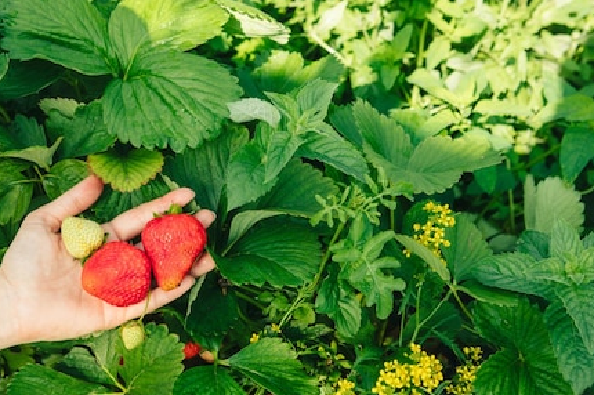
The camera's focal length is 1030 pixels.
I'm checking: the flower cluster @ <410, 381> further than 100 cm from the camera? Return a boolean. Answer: False
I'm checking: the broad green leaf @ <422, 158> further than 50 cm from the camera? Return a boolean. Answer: True
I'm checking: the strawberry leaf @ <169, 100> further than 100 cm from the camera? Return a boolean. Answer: False
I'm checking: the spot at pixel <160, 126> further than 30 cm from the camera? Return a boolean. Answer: True
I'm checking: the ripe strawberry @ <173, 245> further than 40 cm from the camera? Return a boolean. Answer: True
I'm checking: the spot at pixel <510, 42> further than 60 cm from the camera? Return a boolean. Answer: True
